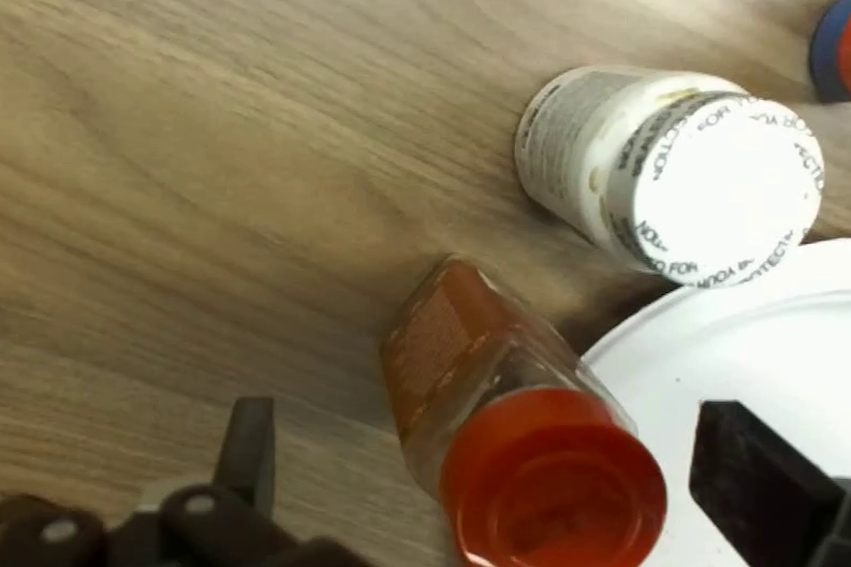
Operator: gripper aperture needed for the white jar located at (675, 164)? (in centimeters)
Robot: 4.4
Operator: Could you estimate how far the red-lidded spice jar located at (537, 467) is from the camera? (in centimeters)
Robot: 14.8
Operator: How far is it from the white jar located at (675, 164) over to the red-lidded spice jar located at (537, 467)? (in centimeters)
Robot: 6.6
